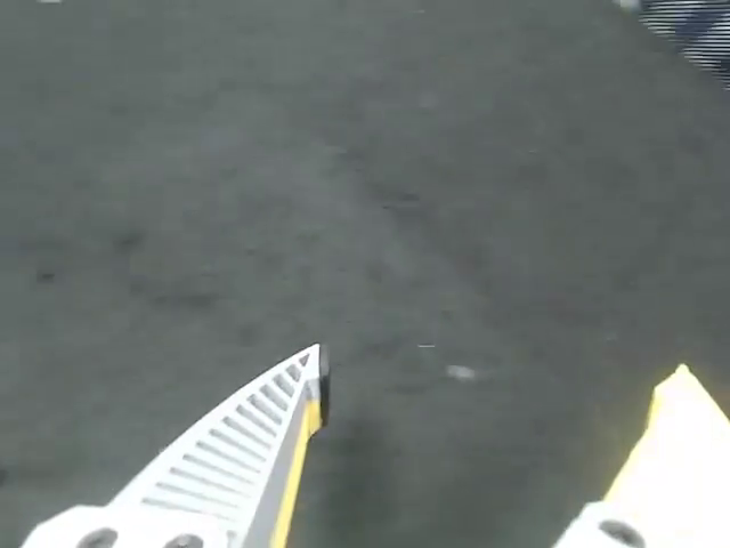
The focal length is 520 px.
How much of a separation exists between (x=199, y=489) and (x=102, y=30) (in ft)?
0.657

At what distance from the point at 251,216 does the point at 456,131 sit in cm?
11.3

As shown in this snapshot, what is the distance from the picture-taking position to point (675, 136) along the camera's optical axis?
301 millimetres

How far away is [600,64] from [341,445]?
27.8cm

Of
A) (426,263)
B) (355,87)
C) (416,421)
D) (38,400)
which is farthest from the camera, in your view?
(355,87)

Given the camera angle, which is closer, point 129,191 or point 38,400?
point 38,400

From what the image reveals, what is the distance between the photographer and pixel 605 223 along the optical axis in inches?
9.78

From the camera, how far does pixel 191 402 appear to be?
0.157 meters

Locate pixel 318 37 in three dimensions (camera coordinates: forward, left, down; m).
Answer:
(0.252, 0.016, -0.111)

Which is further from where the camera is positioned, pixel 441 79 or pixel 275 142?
pixel 441 79

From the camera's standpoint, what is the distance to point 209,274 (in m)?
0.178

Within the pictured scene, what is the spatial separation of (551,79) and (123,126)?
0.225 meters

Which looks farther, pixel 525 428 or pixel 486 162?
pixel 486 162

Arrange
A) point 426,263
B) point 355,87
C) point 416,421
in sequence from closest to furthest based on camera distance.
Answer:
point 416,421
point 426,263
point 355,87

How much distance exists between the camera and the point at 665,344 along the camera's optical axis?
8.81 inches

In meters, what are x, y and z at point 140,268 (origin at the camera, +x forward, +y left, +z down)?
(0.172, 0.070, 0.001)

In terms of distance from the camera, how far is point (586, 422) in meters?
0.194

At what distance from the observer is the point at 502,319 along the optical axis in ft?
0.673

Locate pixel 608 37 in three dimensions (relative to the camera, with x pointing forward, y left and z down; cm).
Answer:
(33.2, -16.3, -14.7)

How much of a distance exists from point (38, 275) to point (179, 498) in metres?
0.110

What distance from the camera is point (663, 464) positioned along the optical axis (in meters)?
0.088

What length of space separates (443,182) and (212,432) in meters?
0.163

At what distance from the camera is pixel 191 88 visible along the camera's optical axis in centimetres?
21.3
